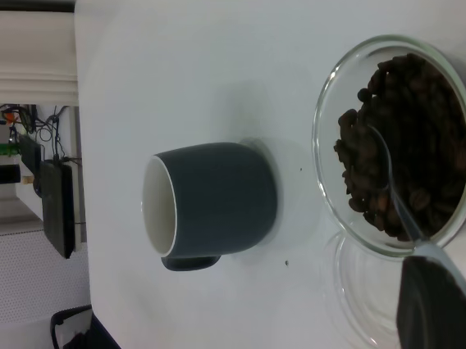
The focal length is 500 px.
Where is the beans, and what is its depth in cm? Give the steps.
Position in the image: (410, 144)
Endpoints: (379, 64), (427, 235)
Size in pixels = √((427 - 379)² + (235 - 64)²) = 178 px
True size ≈ 7.4 cm
Depth = focal length × true size / size in pixels = 500 × 7.4 / 178 = 20.8 cm
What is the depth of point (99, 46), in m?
0.81
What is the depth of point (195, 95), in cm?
52.0
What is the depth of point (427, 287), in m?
0.11
